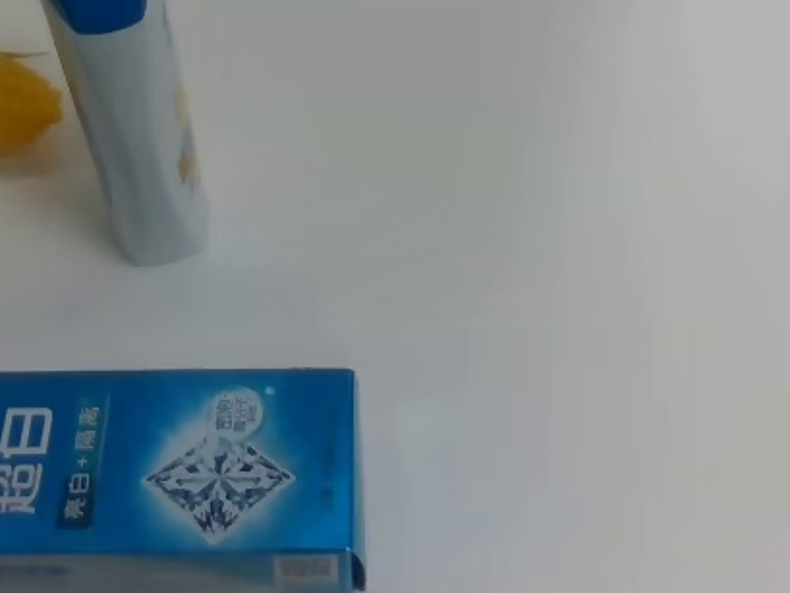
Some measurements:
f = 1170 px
Question: Does the left side of the frame lie nearer to the green-and-blue Darlie toothpaste box near (128, 476) than the right side does?
Answer: yes

Question: Which way must the camera pan, right or left, for the white shampoo bottle near (120, 80) to leave the frame without ever passing the middle?
Answer: right

